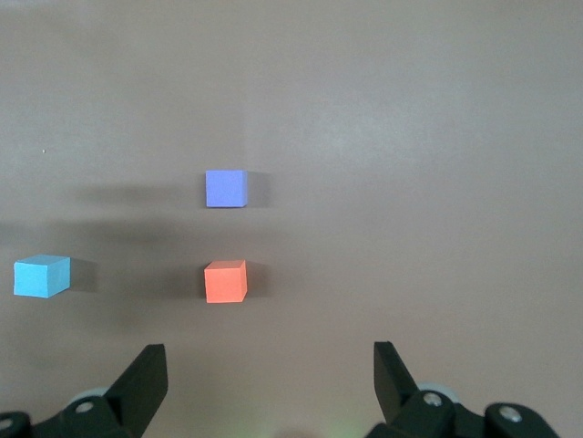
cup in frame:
No.
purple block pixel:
(227,189)
